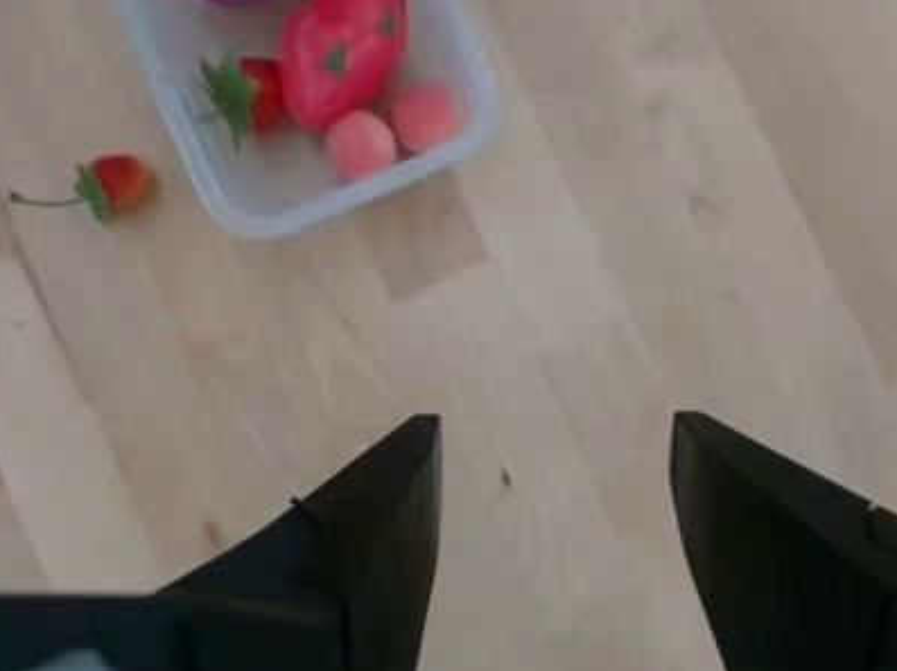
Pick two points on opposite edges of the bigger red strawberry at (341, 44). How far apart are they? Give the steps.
Actual span ≈ 5.7 cm
Endpoints: (284, 77), (406, 8)
Span in the image = √((406 − 284)² + (77 − 8)²) = 140 px
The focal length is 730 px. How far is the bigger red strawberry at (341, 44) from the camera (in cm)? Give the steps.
Distance from the camera = focal length × actual span ÷ span in the image = 730 × 5.7 ÷ 140 = 29.7 cm
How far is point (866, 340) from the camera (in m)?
0.333
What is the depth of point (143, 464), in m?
0.318
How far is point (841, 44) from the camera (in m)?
0.343
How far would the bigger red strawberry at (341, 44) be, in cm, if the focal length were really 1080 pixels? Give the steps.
Distance from the camera = focal length × actual span ÷ span in the image = 1080 × 5.7 ÷ 140 = 44.0 cm
